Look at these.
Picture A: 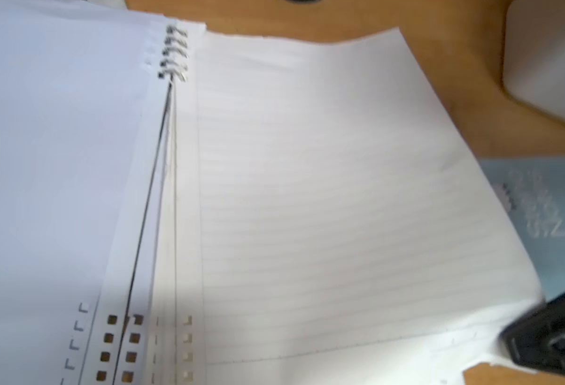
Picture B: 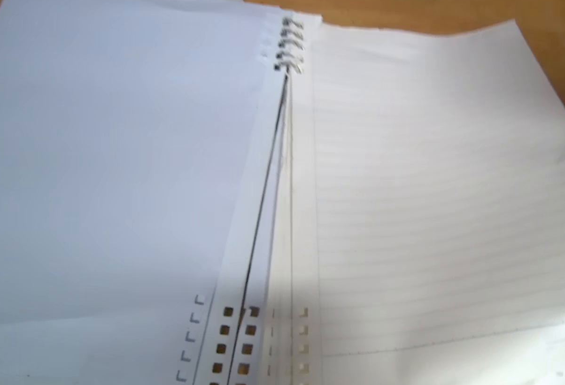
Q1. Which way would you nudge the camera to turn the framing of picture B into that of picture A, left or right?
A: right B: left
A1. A

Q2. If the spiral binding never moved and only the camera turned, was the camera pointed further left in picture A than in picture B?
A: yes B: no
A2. B

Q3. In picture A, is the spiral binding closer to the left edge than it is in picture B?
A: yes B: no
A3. A

